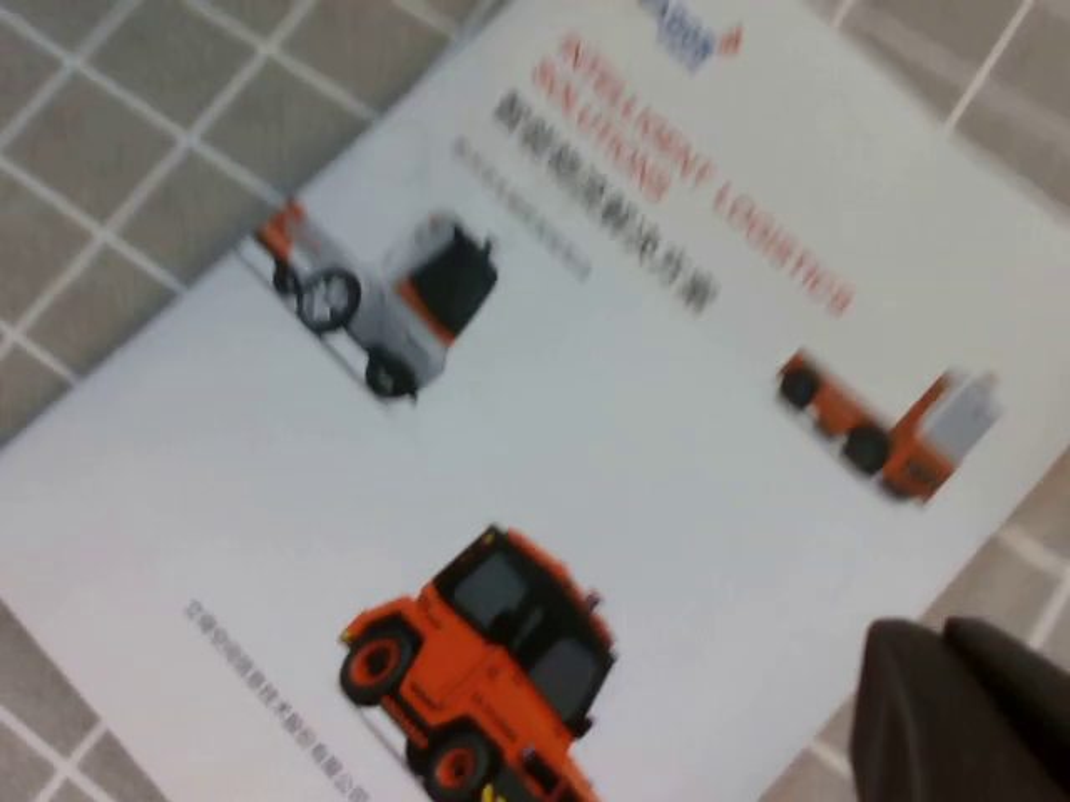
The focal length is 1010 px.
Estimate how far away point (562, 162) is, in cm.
31.0
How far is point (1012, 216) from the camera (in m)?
0.307
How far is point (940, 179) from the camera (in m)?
0.310
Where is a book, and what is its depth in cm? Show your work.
Location: (602, 435)
Opposite edges: (320, 177), (816, 731)
Apparent size = √((816 - 320)² + (731 - 177)²) = 744 px
Physical size ≈ 21.2 cm
Distance = focal length × physical size / apparent size = 1010 × 21.2 / 744 = 28.8 cm
